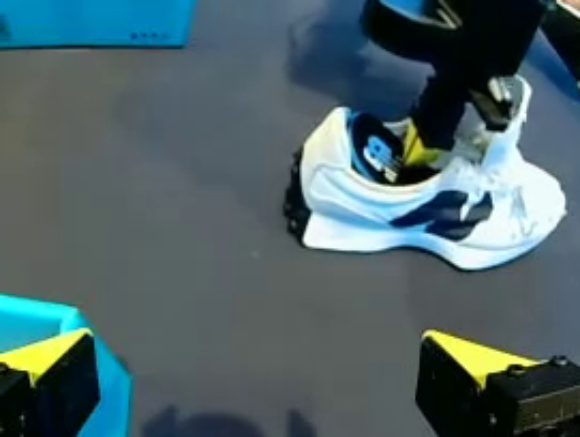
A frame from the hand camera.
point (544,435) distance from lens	61 millimetres
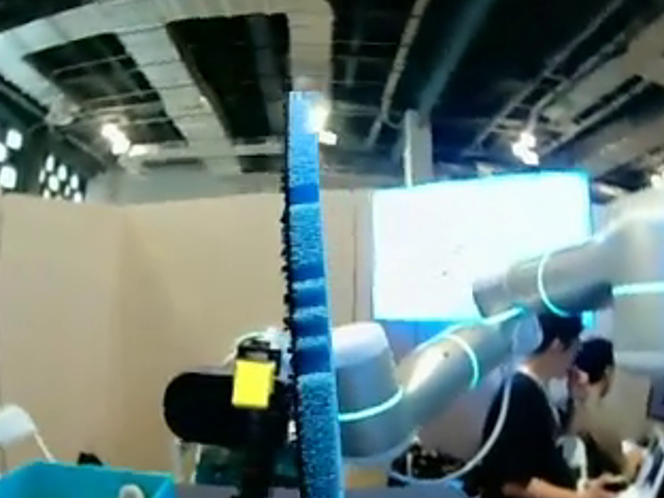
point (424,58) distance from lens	5623 millimetres
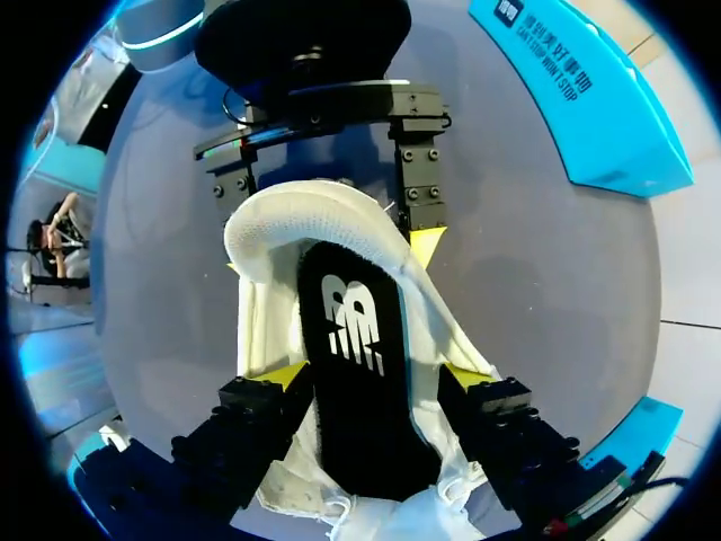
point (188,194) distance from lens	158 millimetres
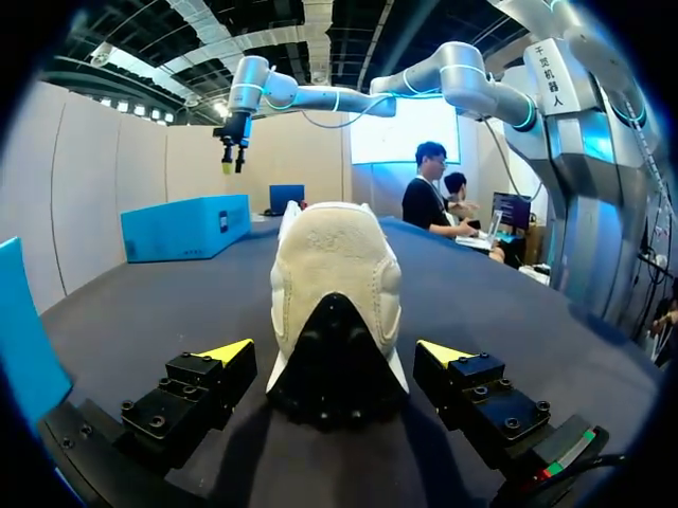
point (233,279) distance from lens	336 millimetres
